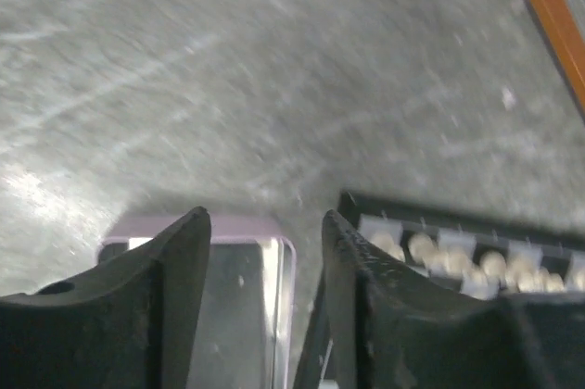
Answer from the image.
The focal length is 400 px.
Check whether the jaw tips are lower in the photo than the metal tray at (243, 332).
No.
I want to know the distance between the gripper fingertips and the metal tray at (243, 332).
It's 178 millimetres.
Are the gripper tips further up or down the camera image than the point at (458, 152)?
The gripper tips are further down in the camera image.
